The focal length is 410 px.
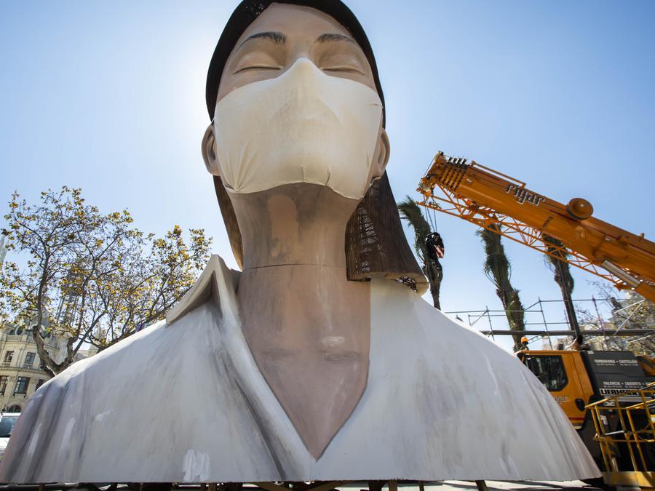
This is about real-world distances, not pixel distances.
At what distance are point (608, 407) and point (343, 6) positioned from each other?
7.85 metres

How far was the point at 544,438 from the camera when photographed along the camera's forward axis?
1437 mm

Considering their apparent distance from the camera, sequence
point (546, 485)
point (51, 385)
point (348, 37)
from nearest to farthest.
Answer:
point (51, 385) → point (348, 37) → point (546, 485)

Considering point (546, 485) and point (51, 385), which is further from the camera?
point (546, 485)

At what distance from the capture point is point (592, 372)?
27.3 feet

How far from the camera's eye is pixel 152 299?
1161 cm

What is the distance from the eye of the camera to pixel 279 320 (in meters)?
1.65

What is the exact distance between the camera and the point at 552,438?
1.46m

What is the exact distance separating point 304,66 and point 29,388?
42706 mm

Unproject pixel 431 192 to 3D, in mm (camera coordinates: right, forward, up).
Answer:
(2469, 10211, 1289)

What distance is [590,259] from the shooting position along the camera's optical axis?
9.07m

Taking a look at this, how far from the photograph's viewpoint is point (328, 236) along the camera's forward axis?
71.6 inches

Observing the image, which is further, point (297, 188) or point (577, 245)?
point (577, 245)

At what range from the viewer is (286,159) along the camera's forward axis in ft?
5.15

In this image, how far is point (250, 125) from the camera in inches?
66.1

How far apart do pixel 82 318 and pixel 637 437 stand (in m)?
11.9

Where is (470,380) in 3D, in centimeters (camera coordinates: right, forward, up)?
(50, 150, -47)

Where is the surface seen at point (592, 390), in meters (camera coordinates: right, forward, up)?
(4.96, 8.23, -2.73)

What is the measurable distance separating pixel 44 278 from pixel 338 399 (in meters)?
11.3

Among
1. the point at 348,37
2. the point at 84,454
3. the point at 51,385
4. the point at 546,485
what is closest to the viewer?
the point at 84,454

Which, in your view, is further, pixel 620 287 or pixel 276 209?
pixel 620 287

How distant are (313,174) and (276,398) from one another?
2.69ft

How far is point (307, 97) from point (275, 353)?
1024 millimetres
